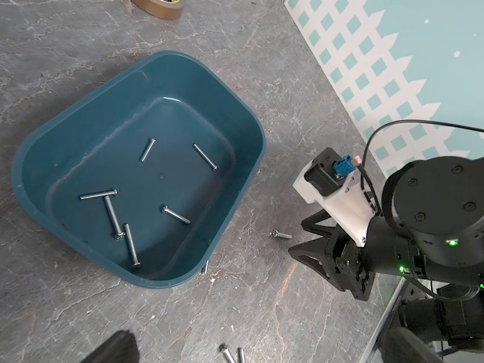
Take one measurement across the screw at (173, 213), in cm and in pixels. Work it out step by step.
True size ≈ 3.5 cm
Edge pixels: (161, 207), (190, 222)
Apparent size = √((190 - 161)² + (222 - 207)²) = 33 px
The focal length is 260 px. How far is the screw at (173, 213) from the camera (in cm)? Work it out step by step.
Depth = focal length · true size / apparent size = 260 · 3.5 / 33 = 27.6 cm
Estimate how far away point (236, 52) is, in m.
0.48
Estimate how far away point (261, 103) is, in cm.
47.3
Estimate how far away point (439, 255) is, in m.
0.18
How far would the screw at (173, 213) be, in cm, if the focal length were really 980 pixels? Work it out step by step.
Depth = focal length · true size / apparent size = 980 · 3.5 / 33 = 103.9 cm
